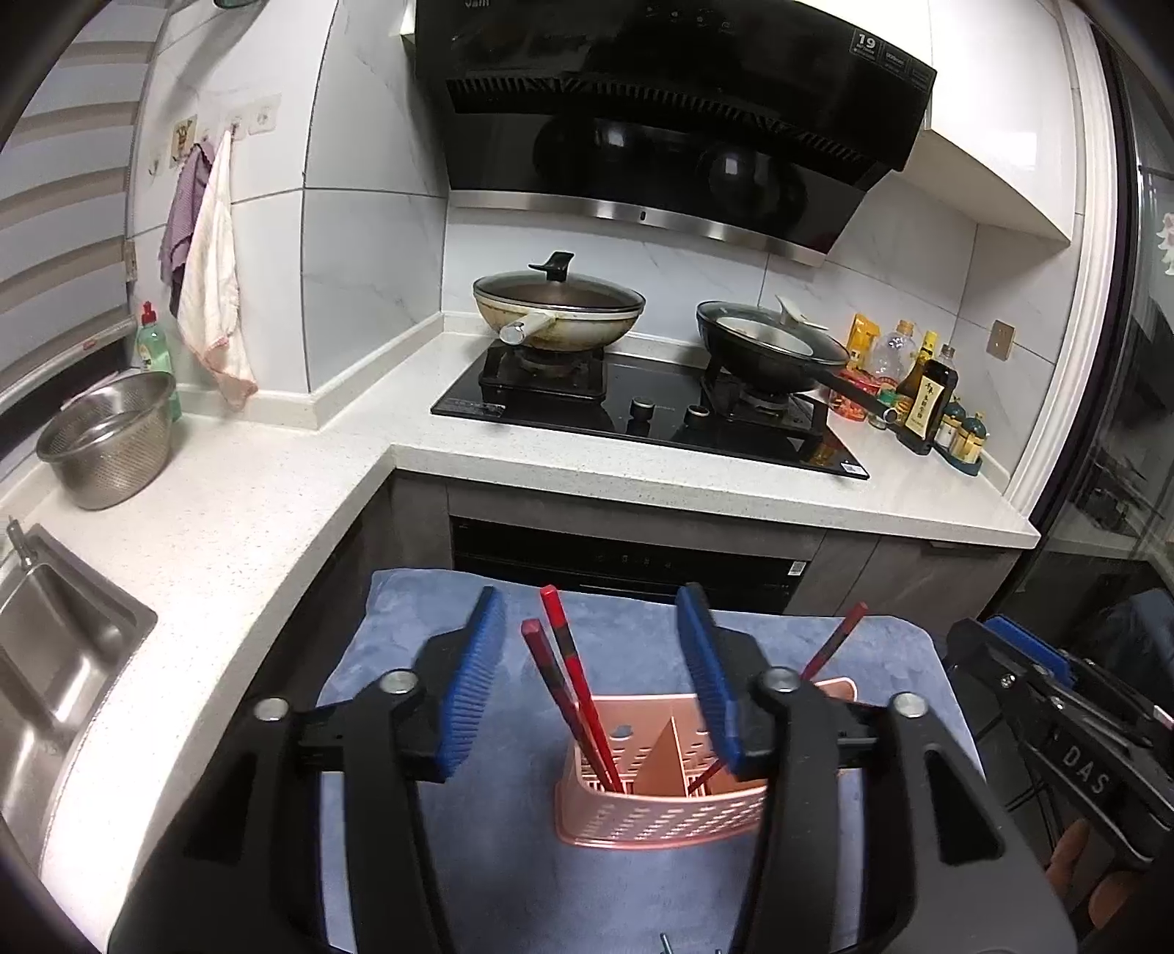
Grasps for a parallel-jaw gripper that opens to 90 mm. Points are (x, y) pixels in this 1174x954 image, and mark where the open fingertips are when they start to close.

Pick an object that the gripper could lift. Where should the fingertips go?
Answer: [[813, 631], [849, 661]]

